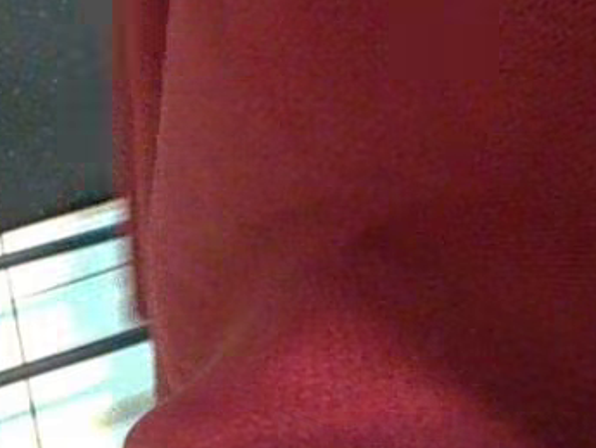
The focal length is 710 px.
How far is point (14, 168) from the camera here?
83.6cm

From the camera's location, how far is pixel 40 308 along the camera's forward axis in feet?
2.52

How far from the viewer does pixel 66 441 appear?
0.71 m

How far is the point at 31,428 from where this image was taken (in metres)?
0.72

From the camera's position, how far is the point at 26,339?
2.470ft

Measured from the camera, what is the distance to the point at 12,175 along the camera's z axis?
0.83 meters

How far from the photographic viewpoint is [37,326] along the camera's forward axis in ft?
2.49
